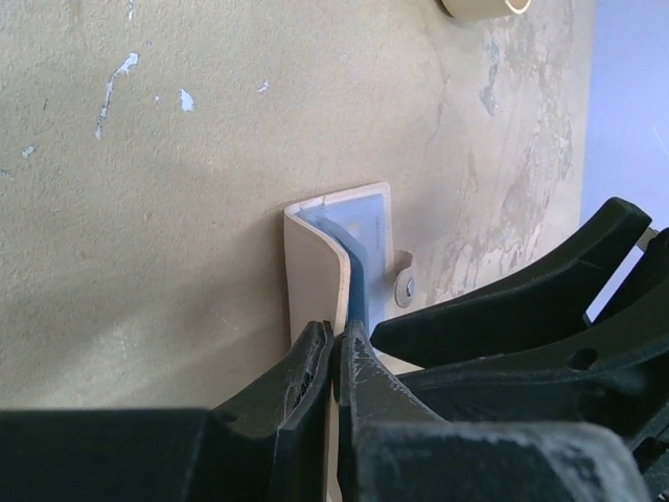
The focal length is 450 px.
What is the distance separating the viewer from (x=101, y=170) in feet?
0.474

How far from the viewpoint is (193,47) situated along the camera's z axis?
0.163 meters

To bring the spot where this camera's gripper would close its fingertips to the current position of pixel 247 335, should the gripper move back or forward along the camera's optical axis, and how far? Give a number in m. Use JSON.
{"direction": "forward", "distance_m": 0.048}

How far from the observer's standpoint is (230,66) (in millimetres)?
175

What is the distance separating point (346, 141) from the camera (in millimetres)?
230

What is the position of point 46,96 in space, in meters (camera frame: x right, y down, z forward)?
(-0.081, -0.043, 0.131)

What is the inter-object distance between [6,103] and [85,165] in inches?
0.94

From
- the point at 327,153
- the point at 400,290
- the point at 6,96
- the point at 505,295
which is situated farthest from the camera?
the point at 400,290

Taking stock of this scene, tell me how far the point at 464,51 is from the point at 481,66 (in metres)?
0.030

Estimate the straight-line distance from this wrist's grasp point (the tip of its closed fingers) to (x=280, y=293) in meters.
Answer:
0.065

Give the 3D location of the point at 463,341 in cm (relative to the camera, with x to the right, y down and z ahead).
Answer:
(5.7, 4.0, 19.3)

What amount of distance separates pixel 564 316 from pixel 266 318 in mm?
128

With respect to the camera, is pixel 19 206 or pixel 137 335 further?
pixel 137 335

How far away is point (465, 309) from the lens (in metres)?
0.187

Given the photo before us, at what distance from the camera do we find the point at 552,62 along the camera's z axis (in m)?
0.467

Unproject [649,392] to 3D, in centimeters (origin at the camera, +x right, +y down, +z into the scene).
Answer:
(9.4, 4.2, 12.7)

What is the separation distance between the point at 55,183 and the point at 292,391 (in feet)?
0.328

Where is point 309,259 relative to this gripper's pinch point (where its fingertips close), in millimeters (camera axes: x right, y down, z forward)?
(-11, -23, 32)

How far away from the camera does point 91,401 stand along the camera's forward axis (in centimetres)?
15.0

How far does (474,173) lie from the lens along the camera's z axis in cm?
35.1

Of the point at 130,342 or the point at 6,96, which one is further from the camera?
the point at 130,342

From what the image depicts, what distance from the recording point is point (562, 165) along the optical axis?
0.543 metres

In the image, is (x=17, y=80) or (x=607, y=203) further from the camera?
(x=607, y=203)

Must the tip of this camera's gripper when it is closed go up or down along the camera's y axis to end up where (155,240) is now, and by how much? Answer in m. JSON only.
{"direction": "up", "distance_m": 0.030}

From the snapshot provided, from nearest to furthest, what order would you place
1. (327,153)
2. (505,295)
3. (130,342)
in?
(130,342), (505,295), (327,153)

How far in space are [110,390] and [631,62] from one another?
2.336 ft

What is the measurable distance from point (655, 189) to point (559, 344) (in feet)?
1.964
